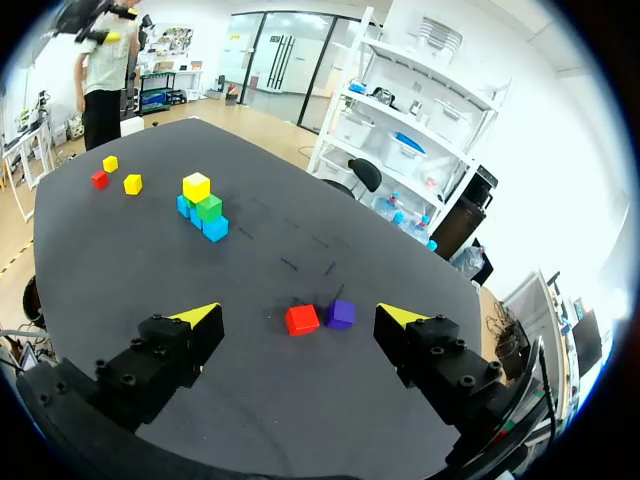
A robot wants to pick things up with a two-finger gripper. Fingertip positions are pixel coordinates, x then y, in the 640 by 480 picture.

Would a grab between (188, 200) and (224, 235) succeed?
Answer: No

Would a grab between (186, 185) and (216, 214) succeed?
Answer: Yes

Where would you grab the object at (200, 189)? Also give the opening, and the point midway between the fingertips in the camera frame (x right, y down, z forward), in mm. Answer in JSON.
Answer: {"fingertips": [[184, 209], [213, 188]], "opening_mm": 67, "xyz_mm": [-158, -51, 286]}

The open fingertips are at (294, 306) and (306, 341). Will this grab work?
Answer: Yes

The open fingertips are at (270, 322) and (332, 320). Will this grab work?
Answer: No

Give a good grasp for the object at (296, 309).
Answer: [[291, 299], [306, 350]]

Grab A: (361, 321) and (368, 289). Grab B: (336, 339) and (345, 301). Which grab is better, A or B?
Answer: B

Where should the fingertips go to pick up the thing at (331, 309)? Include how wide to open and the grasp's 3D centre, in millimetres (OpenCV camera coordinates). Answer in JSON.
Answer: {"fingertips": [[327, 293], [328, 342]], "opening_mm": 77, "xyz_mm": [30, 115, 273]}

